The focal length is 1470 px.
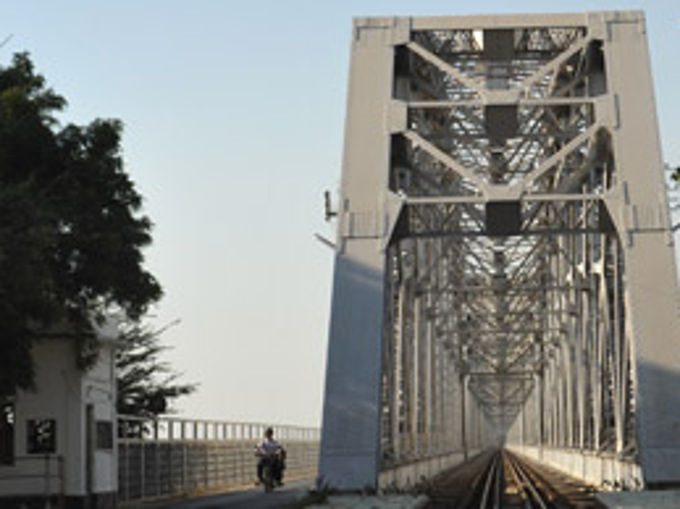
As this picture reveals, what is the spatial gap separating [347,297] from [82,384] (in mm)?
5285

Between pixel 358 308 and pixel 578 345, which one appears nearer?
pixel 358 308

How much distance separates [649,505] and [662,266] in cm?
704

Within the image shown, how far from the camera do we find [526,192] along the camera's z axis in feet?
107

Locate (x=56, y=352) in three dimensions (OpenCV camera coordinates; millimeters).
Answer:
(-5356, 1875, 28844)

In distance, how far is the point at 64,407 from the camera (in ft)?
93.7

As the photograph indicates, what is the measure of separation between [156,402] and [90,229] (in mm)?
21967

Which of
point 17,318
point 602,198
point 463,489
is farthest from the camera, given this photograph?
point 463,489

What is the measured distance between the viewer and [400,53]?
34424 millimetres

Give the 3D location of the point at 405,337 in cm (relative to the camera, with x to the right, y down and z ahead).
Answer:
(184, 231, 4123)

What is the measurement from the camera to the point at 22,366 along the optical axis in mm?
25727

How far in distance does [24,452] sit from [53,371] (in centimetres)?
160

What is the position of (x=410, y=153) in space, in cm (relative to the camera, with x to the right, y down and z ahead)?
(167, -238, 3465)

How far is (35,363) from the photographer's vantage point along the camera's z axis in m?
28.4

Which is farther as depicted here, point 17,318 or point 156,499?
point 156,499

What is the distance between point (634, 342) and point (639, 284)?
51.7 inches

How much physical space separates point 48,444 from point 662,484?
11621 millimetres

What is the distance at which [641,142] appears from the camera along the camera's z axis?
30574 mm

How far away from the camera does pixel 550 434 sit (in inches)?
3069

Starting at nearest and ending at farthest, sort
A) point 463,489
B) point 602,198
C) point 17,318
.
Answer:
1. point 17,318
2. point 602,198
3. point 463,489

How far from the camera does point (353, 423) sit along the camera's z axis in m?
27.9

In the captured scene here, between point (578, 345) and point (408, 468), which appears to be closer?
point (408, 468)

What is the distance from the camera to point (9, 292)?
24.4m
